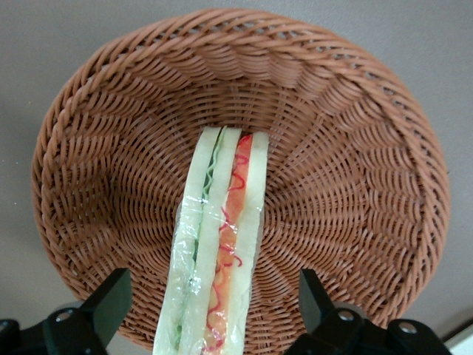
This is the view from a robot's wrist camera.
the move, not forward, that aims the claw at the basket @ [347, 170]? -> I'd say 9.7 centimeters right and 5.0 centimeters up.
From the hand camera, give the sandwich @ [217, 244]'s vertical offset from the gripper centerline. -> Offset is 1.5 centimeters up.
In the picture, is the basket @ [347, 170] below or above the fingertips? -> The basket @ [347, 170] appears above the fingertips in the picture.
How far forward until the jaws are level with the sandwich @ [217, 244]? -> Close to 0.5 centimeters.
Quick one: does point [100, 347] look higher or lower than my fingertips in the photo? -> In the photo, point [100, 347] appears lower than the fingertips.
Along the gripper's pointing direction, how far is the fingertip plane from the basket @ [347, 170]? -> Estimated 6.7 centimeters.
